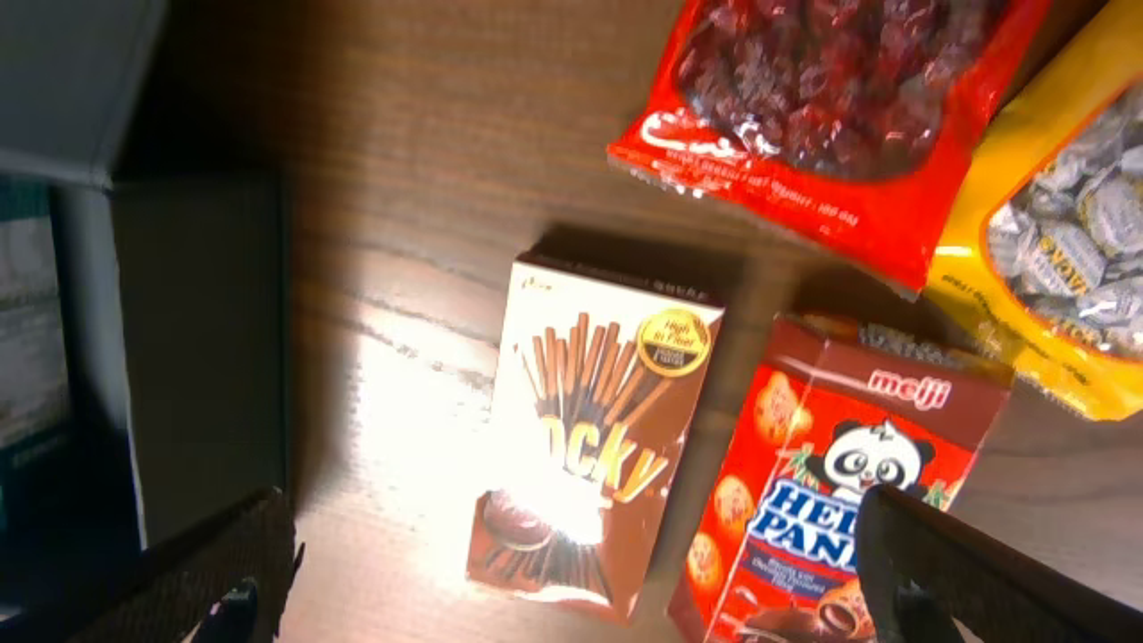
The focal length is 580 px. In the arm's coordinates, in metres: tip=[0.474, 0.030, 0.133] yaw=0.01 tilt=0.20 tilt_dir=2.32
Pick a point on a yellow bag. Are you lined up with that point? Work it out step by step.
Yellow bag: pixel (1038, 265)
Spot straight below the gripper: (613, 326)
Offset right in the picture ≈ 0.131 m
Offset up in the picture ≈ 0.027 m
Picture right, in the arm's axes = (cos(yaw), sin(yaw)) = (cos(0.01), sin(0.01)) = (1.000, 0.010)
Picture up, in the arm's axes = (-sin(yaw), cos(yaw)) = (-0.010, 1.000)
Move = offset right * picture right + offset up * picture up = 0.131 * (1.000, 0.010) + 0.027 * (-0.010, 1.000) = (0.131, 0.028) m
New position = tip + move = (0.474, 0.030) + (0.131, 0.028) = (0.605, 0.058) m
Distance to move = sqrt(0.131^2 + 0.028^2) = 0.134 m
Lined up (within 0.02 m)? 0.134 >= 0.02, so no
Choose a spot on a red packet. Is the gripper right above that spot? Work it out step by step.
Red packet: pixel (824, 106)
Spot straight below the gripper: (613, 326)
Offset right in the picture ≈ 0.061 m
Offset up in the picture ≈ 0.073 m
Picture right, in the arm's axes = (cos(yaw), sin(yaw)) = (cos(0.01), sin(0.01)) = (1.000, 0.010)
Picture up, in the arm's axes = (-sin(yaw), cos(yaw)) = (-0.010, 1.000)
Move = offset right * picture right + offset up * picture up = 0.061 * (1.000, 0.010) + 0.073 * (-0.010, 1.000) = (0.060, 0.074) m
New position = tip + move = (0.474, 0.030) + (0.060, 0.074) = (0.534, 0.104) m
Distance to move = sqrt(0.060^2 + 0.074^2) = 0.095 m
Lined up (within 0.02 m)? 0.095 >= 0.02, so no
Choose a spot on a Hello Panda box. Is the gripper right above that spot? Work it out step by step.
Hello Panda box: pixel (870, 409)
Spot straight below the gripper: (613, 326)
Offset right in the picture ≈ 0.084 m
Offset up in the picture ≈ -0.020 m
Picture right, in the arm's axes = (cos(yaw), sin(yaw)) = (cos(0.01), sin(0.01)) = (1.000, 0.010)
Picture up, in the arm's axes = (-sin(yaw), cos(yaw)) = (-0.010, 1.000)
Move = offset right * picture right + offset up * picture up = 0.084 * (1.000, 0.010) + (-0.020) * (-0.010, 1.000) = (0.084, -0.019) m
New position = tip + move = (0.474, 0.030) + (0.084, -0.019) = (0.558, 0.011) m
Distance to move = sqrt(0.084^2 + (-0.019)^2) = 0.086 m
Lined up (within 0.02 m)? 0.086 >= 0.02, so no
